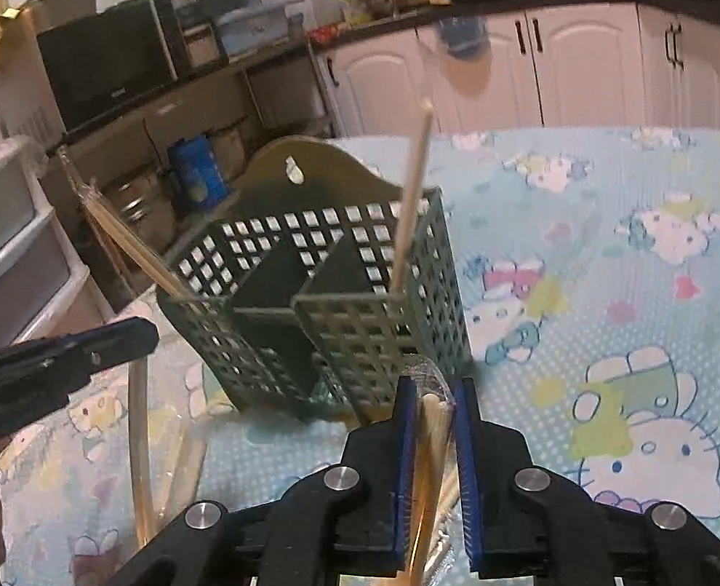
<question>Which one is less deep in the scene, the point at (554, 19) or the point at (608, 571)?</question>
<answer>That's the point at (608, 571).</answer>
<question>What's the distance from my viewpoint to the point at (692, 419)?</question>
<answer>Around 7.4 inches.</answer>
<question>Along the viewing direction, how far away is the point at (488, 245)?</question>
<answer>That's 15.2 inches.</answer>
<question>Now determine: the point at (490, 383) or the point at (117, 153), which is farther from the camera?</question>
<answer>Looks like the point at (117, 153).</answer>
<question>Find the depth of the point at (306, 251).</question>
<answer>11.5 inches from the camera.</answer>
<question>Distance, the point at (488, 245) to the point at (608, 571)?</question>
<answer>14.0 inches</answer>
